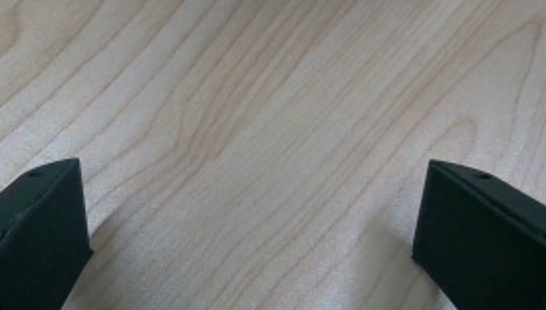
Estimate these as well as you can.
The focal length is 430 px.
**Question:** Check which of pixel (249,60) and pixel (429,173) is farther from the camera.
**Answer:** pixel (249,60)

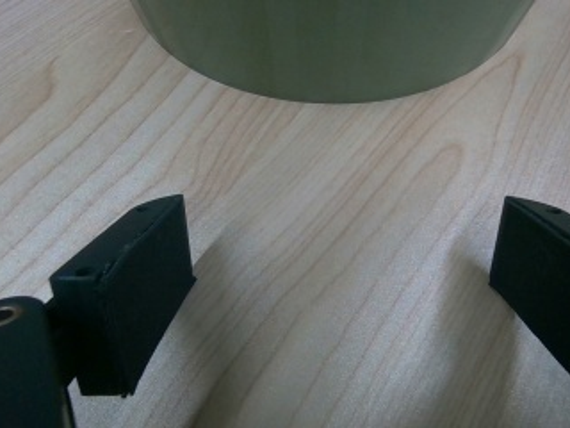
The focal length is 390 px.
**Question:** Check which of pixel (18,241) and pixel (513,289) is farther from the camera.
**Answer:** pixel (18,241)

